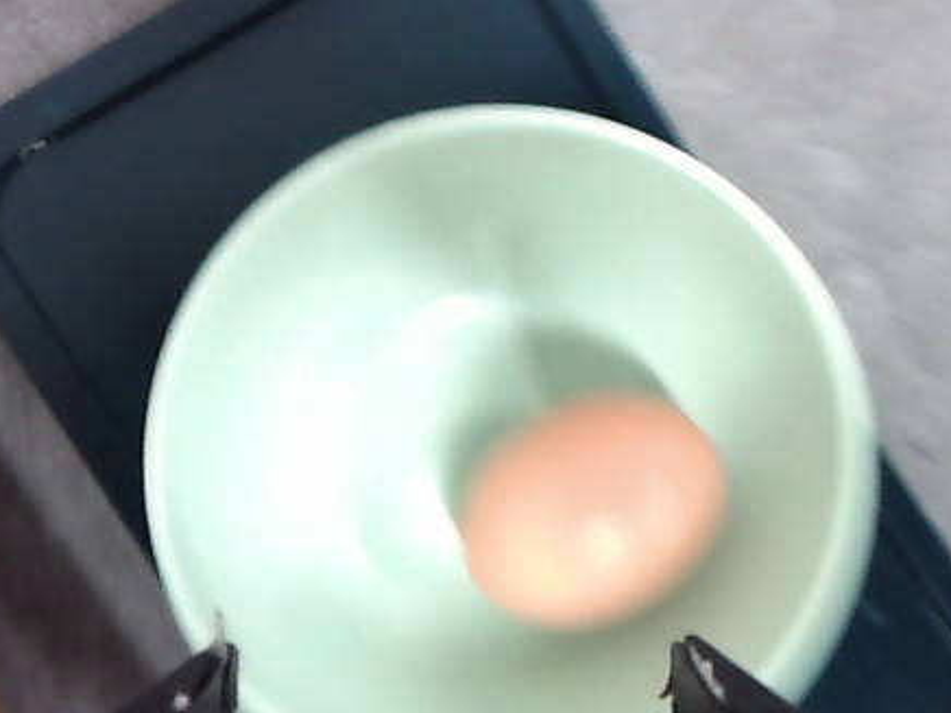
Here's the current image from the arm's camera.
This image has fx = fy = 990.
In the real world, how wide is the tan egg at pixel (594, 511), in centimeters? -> That'd be about 6 centimeters.
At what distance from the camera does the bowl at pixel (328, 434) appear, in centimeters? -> About 23 centimeters from the camera.
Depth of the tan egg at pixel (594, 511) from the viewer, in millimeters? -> The depth is 226 millimeters.
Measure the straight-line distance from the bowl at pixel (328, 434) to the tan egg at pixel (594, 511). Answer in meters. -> My estimate is 0.06 meters.
